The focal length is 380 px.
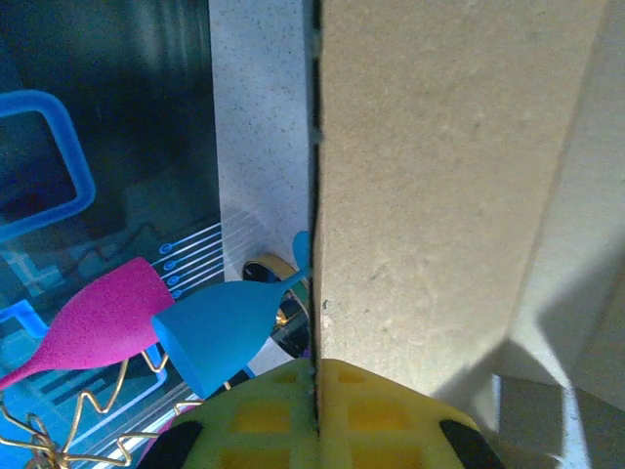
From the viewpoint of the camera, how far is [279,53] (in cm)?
30.6

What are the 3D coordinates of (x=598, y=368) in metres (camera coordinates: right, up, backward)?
(0.165, -0.076, -0.220)

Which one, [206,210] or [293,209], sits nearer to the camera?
[293,209]

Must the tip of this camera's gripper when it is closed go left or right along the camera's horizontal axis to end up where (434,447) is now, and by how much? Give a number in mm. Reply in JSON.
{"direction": "right", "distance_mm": 17}

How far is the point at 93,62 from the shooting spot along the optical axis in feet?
1.023

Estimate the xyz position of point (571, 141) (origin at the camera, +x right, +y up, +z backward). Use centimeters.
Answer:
(11.4, 4.3, -16.7)

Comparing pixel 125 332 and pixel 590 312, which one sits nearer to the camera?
pixel 590 312

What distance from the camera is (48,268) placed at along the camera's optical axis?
0.405 m

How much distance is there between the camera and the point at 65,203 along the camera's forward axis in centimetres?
37.3

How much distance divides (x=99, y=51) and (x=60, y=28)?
0.030 m

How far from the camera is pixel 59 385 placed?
53.4 centimetres

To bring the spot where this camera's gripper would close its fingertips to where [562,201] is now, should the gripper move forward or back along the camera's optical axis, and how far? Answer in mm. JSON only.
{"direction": "forward", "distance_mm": 88}

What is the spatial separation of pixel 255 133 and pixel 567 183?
0.285 m

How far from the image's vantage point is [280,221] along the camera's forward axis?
42.6cm

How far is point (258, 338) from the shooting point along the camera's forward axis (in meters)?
0.335

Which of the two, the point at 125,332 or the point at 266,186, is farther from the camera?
the point at 266,186

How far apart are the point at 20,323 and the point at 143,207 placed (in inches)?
7.38

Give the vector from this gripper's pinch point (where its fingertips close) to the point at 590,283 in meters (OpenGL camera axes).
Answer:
(0.143, 0.011, -0.104)

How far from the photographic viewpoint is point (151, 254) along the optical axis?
1.640 ft

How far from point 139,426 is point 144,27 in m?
0.705

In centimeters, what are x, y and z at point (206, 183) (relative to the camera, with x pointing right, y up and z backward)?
(-13.7, 7.0, -48.7)

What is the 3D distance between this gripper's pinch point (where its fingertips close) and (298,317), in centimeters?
37.1

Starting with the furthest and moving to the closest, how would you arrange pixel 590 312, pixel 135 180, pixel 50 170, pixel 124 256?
pixel 124 256 → pixel 135 180 → pixel 50 170 → pixel 590 312

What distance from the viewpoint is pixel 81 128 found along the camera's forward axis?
339 mm

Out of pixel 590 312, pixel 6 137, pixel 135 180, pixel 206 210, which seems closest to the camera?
pixel 590 312

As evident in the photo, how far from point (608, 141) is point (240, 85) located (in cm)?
30.1
